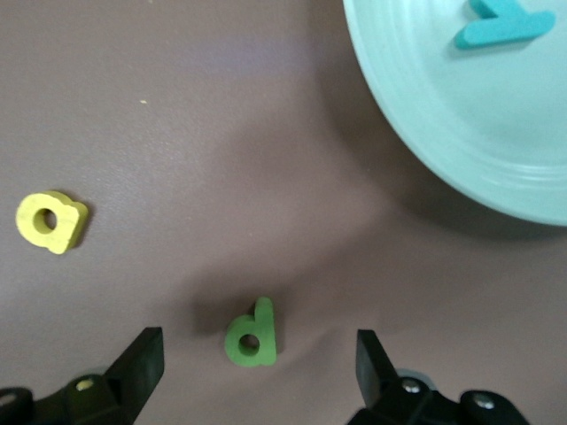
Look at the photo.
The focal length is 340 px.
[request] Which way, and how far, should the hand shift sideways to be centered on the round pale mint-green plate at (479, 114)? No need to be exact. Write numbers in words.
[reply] Right nine centimetres
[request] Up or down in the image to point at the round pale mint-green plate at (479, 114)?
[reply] Up
